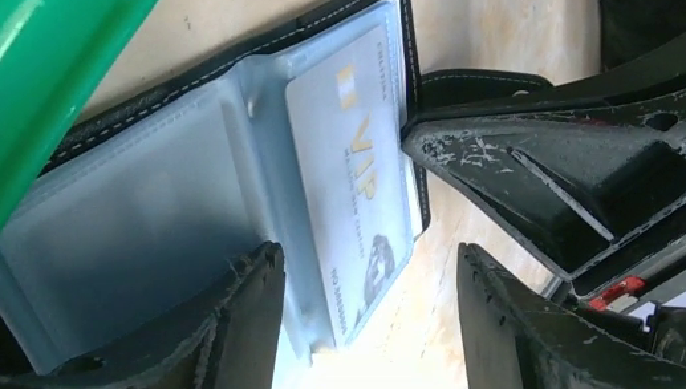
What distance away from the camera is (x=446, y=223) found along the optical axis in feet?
0.86

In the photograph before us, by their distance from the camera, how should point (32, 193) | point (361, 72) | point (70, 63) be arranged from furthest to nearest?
point (361, 72), point (32, 193), point (70, 63)

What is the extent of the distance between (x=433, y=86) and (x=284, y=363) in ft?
0.37

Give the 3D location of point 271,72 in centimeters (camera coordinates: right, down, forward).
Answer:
(-1.7, -2.9, 13.7)

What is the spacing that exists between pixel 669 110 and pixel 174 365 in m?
0.16

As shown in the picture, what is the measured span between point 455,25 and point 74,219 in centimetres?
17.0

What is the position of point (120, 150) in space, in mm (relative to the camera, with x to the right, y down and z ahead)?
(-43, -9, 114)

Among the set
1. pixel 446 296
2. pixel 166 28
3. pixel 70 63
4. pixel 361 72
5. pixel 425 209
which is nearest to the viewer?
pixel 70 63

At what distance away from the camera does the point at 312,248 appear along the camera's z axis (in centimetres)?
15.7

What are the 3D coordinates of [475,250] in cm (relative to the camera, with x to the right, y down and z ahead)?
(3.2, 1.3, 13.8)

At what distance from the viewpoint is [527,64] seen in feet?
1.00

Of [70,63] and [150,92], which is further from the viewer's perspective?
[150,92]

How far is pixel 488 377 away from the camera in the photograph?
0.11m

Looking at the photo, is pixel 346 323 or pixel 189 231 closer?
pixel 189 231

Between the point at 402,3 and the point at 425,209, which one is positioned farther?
the point at 425,209

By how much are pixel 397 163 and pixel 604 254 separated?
0.08 meters

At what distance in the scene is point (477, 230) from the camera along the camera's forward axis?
11.60 inches

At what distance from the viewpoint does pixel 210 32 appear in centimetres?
13.1

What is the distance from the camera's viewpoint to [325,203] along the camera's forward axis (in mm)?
157

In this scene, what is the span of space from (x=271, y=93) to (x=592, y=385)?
10.0 centimetres

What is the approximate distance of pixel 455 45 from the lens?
23.2cm

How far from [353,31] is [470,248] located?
0.07 metres

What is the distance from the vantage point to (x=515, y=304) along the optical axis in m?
0.10
